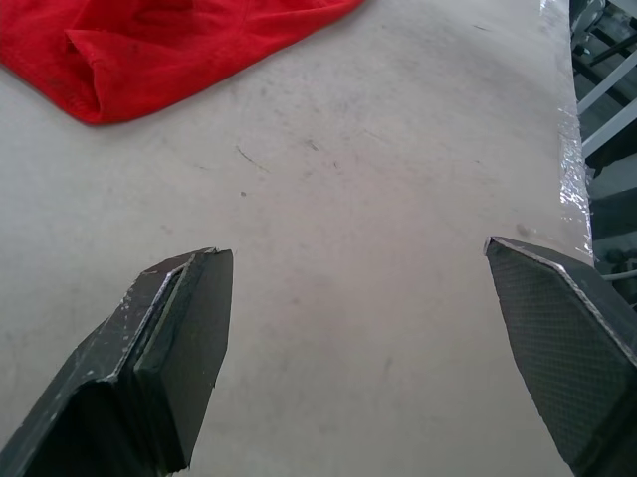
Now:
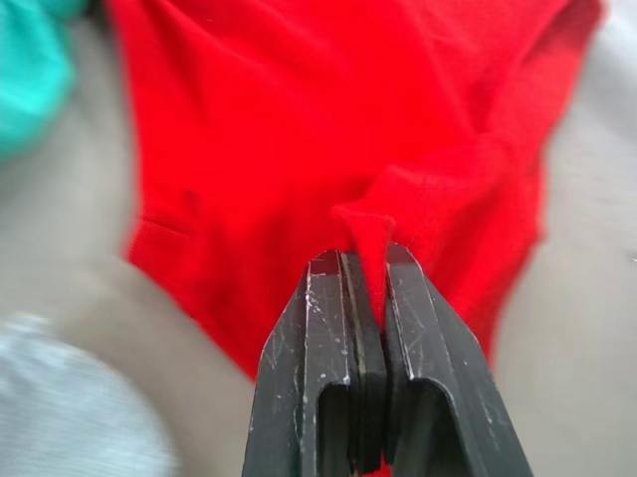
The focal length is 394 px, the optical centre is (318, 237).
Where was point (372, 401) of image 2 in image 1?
on the gripper
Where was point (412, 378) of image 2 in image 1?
on the gripper
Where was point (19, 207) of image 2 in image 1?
out of view
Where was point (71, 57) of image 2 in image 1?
out of view
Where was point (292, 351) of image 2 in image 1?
on the gripper
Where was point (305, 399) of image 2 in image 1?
on the gripper
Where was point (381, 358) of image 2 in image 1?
on the gripper
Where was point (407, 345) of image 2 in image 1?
moved
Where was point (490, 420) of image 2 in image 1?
on the gripper
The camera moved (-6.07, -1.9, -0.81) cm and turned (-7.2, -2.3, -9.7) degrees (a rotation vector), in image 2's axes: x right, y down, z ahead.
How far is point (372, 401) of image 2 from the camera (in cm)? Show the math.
In image 1: it moves with the camera, so can't triangulate
Depth: about 5.9 cm
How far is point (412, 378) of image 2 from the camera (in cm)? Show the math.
In image 1: it moves with the camera, so can't triangulate
Depth: about 5.6 cm
